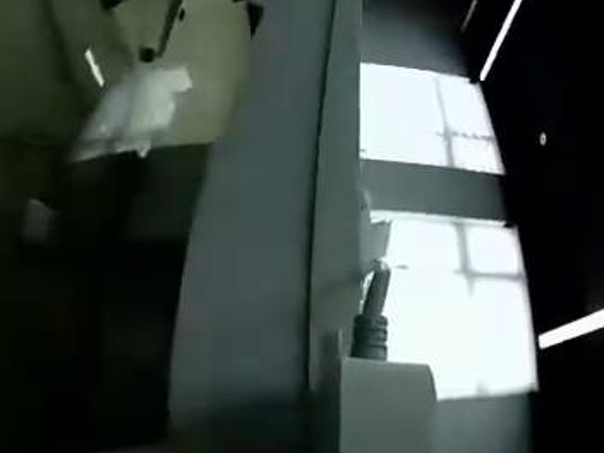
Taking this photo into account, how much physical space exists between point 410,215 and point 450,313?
0.955 m

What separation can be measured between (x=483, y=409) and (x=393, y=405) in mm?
3003

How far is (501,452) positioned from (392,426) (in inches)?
122.67

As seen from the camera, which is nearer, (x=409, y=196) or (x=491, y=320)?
(x=491, y=320)

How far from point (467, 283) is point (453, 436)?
4.327 feet

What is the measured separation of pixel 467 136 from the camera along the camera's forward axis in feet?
12.190

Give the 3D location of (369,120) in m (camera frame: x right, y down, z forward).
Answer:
(0.703, -1.187, 3.840)

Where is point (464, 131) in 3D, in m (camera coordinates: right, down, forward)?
(1.786, -1.165, 3.754)

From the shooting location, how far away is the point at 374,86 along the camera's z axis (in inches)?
162.47

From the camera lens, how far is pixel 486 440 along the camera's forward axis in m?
2.213

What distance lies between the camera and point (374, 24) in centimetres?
462.1

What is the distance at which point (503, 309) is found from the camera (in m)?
2.719

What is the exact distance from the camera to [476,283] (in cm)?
285.3

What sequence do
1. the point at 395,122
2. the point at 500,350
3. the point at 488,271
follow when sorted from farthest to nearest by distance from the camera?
the point at 395,122
the point at 488,271
the point at 500,350

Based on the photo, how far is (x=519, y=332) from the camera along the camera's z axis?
102.65 inches

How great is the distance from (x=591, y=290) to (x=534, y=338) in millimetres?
724

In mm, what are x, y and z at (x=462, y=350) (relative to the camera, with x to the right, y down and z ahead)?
(1298, 990, 2589)

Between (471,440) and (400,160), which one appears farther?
(400,160)

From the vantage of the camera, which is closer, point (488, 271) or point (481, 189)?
point (488, 271)

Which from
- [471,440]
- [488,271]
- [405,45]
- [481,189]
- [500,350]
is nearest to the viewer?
[471,440]

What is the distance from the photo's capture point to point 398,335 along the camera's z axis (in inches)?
105.90

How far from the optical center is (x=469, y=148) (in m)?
3.626

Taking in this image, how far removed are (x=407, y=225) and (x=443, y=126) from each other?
146.2 cm
